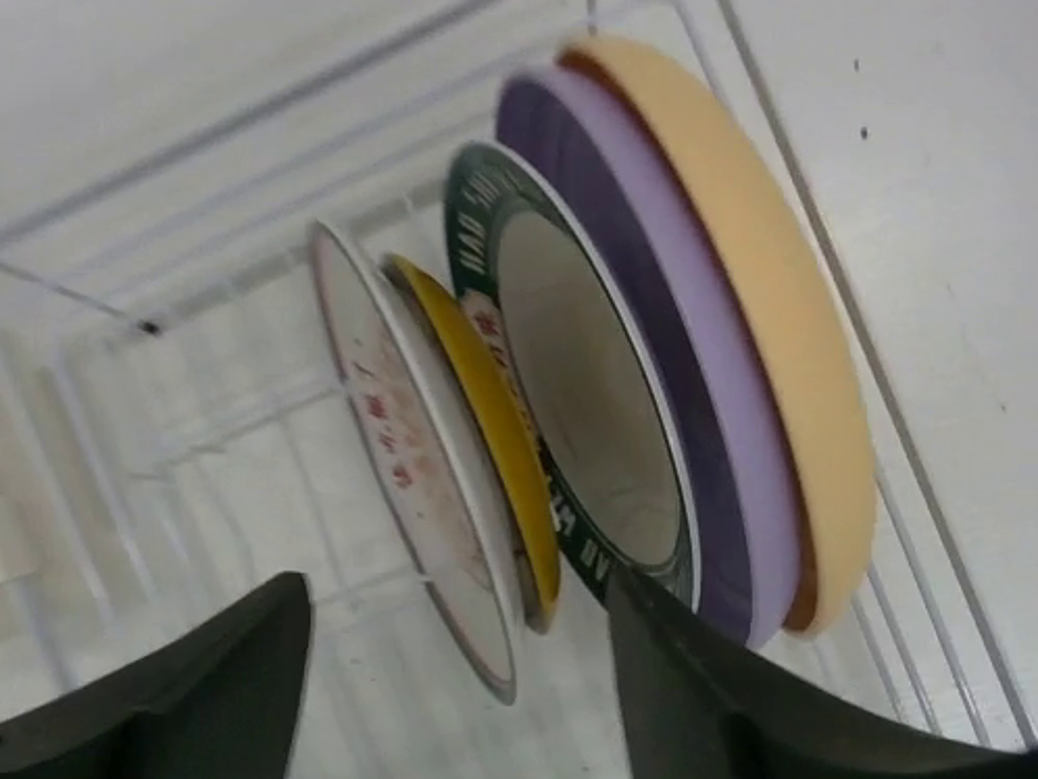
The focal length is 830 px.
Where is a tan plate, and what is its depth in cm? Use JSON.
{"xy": [740, 203], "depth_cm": 18.1}
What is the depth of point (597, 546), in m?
0.33
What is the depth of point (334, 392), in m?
0.40
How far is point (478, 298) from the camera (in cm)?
34.8
